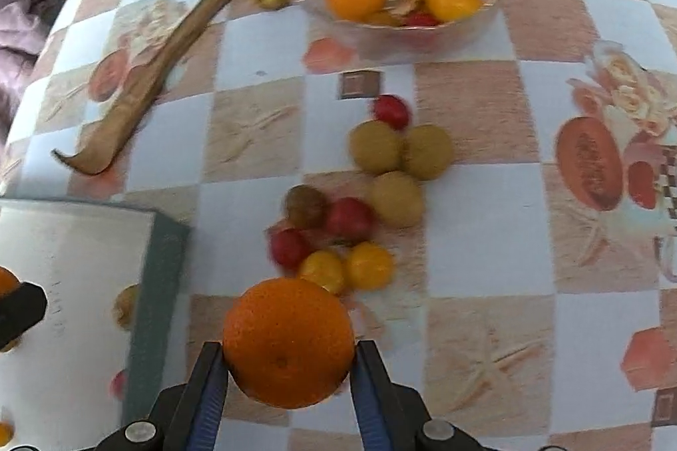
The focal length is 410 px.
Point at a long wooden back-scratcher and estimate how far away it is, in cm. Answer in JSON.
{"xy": [139, 92], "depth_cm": 26.8}
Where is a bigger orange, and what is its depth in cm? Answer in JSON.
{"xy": [287, 332], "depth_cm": 10.5}
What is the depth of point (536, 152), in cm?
17.7
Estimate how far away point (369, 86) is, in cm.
21.6
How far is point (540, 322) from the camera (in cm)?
16.2
